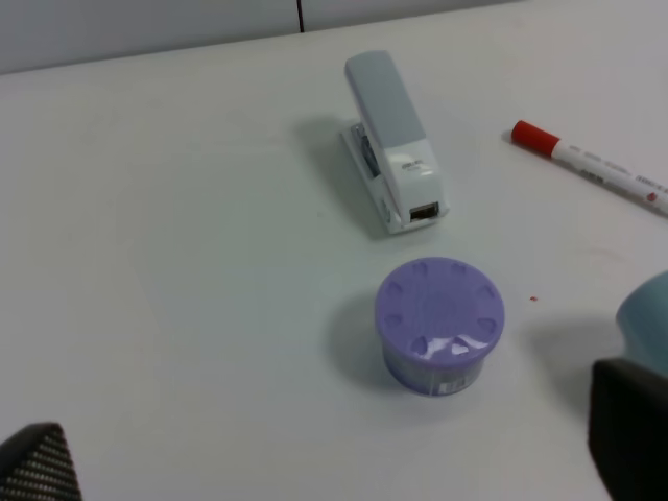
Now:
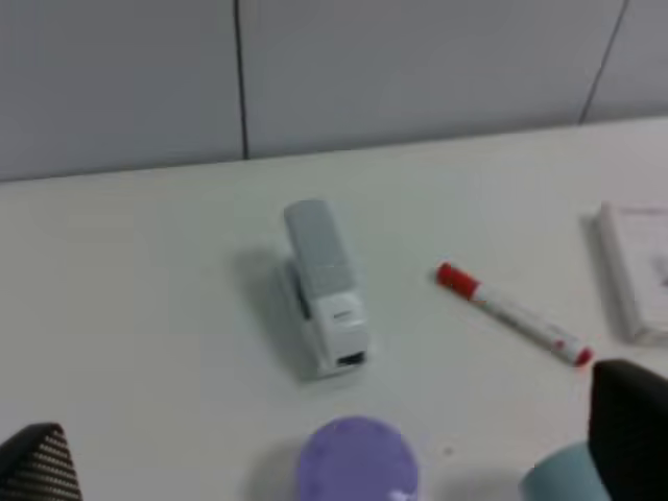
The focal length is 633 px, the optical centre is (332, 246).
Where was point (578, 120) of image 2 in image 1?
out of view
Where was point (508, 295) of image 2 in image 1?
[592, 150]
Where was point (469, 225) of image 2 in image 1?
[545, 85]
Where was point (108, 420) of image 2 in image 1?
[181, 277]
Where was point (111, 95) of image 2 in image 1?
out of view
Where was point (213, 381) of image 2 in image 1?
[282, 241]
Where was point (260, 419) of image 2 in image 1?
[332, 274]
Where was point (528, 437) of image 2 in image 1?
[617, 286]
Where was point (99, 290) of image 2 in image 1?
[163, 162]
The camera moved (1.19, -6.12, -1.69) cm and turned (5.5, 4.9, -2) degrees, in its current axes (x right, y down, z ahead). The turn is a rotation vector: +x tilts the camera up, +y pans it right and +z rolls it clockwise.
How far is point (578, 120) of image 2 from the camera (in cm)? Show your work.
Same point in image 1: out of view, so can't triangulate
Estimated depth ≈ 74.2 cm
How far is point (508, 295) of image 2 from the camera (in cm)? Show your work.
Same point in image 1: (592, 150)
Lens distortion: small
Corrected for the turn = (592, 150) rotated by (-5.5, -4.9, 2) degrees = (531, 221)
Shift in y = 221 - 295 = -74 px
Pixels from centre = 221 - 246 = -25 px
Depth = (focal length × move down - pixels from centre × move ahead) / shift = (633 × (-6.12) - (-25) × (-1.69)) / (-74) = (-3873.96 - 42.25) / (-74) = -3916.21 / (-74) = 52.9 cm
